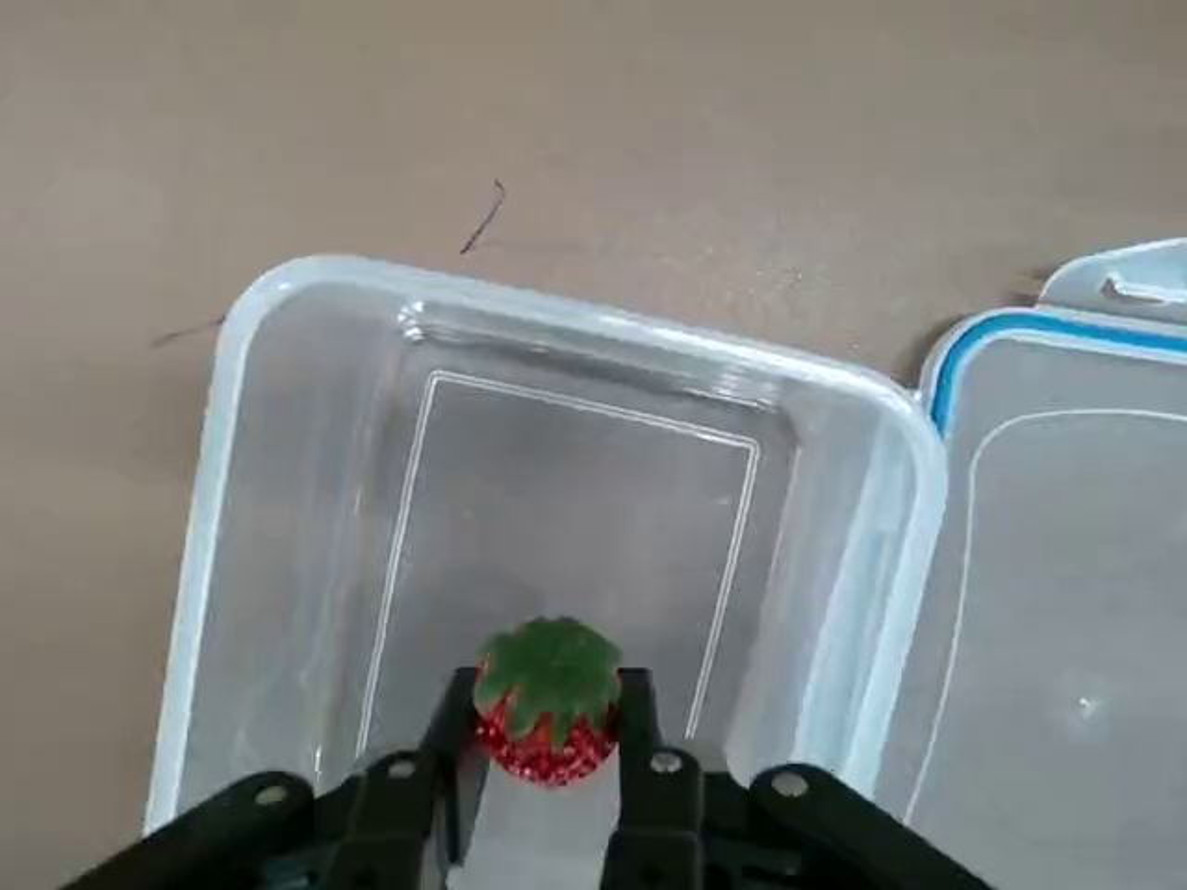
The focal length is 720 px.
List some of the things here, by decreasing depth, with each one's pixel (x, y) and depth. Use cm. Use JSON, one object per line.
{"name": "clear plastic container", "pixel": [399, 470], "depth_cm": 19.1}
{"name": "clear plastic lid", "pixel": [1039, 735], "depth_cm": 19.0}

